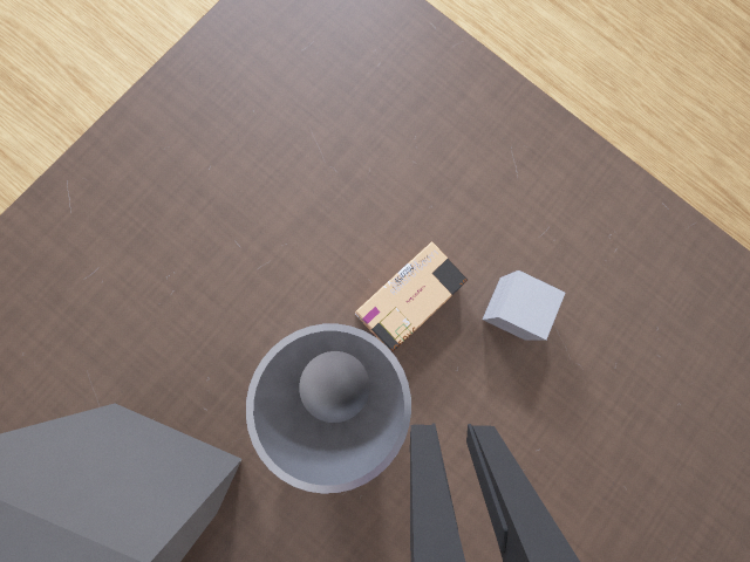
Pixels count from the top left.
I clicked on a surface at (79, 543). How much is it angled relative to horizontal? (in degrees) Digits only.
0

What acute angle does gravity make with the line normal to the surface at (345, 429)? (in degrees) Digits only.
83

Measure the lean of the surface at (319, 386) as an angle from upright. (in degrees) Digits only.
90

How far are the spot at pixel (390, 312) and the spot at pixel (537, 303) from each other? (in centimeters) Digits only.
8.3

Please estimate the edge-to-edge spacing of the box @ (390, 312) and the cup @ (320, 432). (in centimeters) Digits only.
1.2

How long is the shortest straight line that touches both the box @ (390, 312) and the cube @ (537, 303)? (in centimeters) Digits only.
2.2

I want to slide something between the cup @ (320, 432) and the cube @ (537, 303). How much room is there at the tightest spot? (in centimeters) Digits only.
7.2

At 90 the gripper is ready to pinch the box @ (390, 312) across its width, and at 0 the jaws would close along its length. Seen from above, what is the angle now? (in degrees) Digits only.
44

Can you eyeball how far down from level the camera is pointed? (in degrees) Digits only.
81

